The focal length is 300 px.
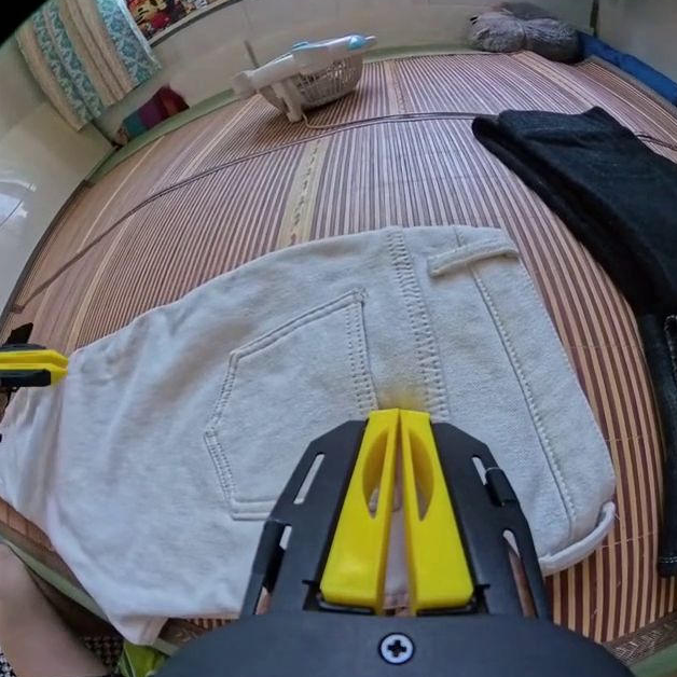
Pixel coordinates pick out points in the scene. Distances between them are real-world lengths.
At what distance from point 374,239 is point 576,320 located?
0.22m

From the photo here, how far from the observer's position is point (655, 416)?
179 millimetres

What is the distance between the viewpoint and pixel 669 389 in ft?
0.54

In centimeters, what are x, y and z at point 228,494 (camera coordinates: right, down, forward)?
(-11.1, 13.9, 25.5)

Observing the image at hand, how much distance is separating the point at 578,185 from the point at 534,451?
33.9 cm

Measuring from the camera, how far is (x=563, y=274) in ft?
0.92

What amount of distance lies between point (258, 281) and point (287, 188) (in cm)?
27.2

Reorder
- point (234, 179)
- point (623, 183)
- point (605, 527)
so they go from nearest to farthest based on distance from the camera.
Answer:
1. point (605, 527)
2. point (623, 183)
3. point (234, 179)

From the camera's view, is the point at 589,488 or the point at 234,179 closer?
the point at 589,488

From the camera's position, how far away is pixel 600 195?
10.40 inches

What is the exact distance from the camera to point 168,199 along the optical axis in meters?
0.70

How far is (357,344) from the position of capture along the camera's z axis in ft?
0.85

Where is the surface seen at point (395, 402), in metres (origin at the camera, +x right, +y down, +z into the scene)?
(0.042, 0.047, 0.219)

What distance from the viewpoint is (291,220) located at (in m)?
0.46

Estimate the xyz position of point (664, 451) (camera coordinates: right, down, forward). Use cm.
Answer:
(29.8, 8.5, 15.6)

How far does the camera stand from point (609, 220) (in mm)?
246

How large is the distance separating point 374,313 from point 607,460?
8.85 inches

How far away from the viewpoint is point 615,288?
25.3 centimetres

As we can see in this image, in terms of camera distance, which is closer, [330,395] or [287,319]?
[330,395]

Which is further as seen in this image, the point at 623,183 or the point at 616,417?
the point at 623,183

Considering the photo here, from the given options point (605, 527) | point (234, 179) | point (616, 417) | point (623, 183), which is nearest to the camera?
point (605, 527)

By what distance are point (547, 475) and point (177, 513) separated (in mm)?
351

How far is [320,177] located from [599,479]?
567 millimetres
